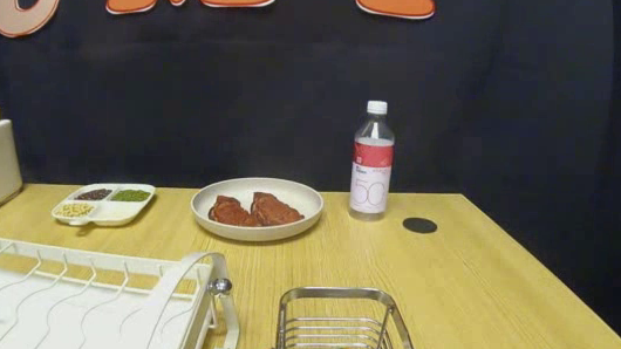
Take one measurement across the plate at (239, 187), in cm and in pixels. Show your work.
True size ≈ 19.1 cm
Edges: (191, 209), (322, 209)
Apparent size = 322 - 191 = 131 px
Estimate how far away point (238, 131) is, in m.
0.70
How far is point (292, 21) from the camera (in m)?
0.62
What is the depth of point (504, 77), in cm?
64.3
